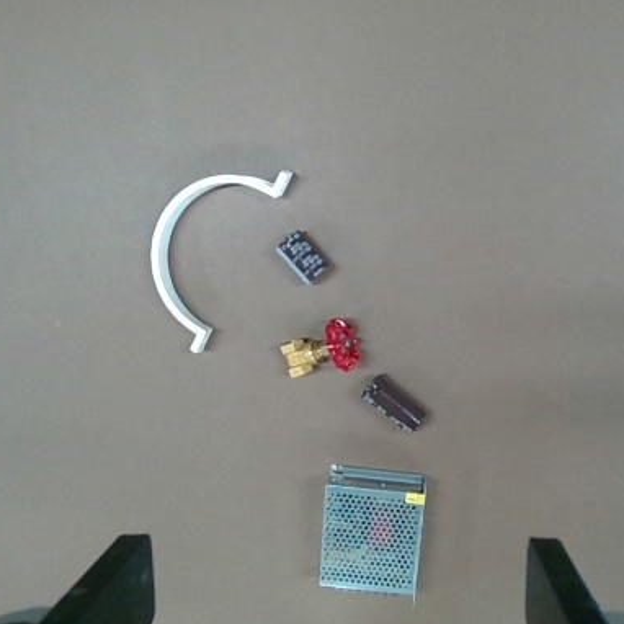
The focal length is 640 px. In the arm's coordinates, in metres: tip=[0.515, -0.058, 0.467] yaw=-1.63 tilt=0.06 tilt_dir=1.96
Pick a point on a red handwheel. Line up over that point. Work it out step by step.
Red handwheel: pixel (343, 343)
Spot straight below the gripper: (396, 340)
Offset right in the picture ~ -0.048 m
Offset up in the picture ~ 0.002 m
Picture right, in the arm's axes = (cos(yaw), sin(yaw)) = (cos(-1.63), sin(-1.63)) = (-0.059, -0.998)
Picture up, in the arm's axes = (-sin(yaw), cos(yaw)) = (0.998, -0.059)
Move = offset right * picture right + offset up * picture up = -0.048 * (-0.059, -0.998) + 0.002 * (0.998, -0.059) = (0.005, 0.048) m
Goal = tip + move = (0.515, -0.058) + (0.005, 0.048) = (0.520, -0.010) m
Length of the move = sqrt(0.005**2 + 0.048**2) = 0.048 m
Lined up before the move (within 0.02 m)? 0.048 >= 0.02, so no
